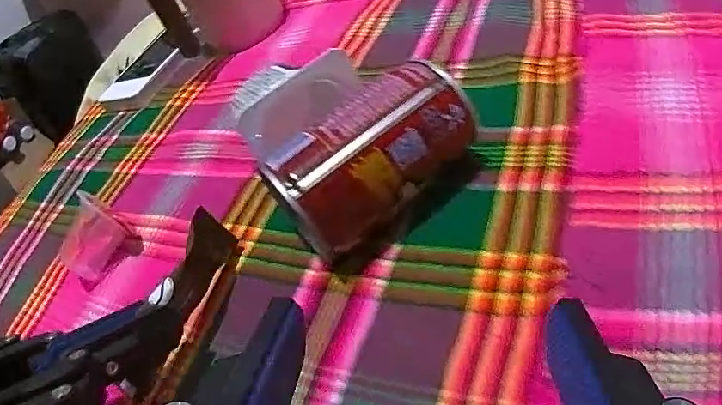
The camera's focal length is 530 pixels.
The width of the red can is 47 mm.
The object referred to as the red can is roughly 84 mm long.
The red can lies at roughly 197 mm from the camera.
